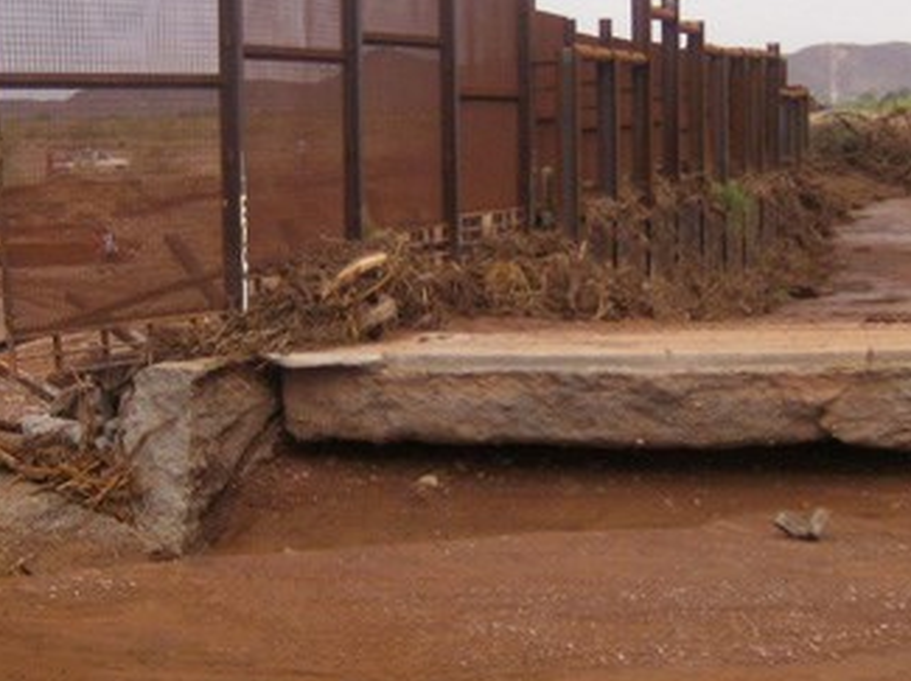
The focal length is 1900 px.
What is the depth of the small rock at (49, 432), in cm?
811.7
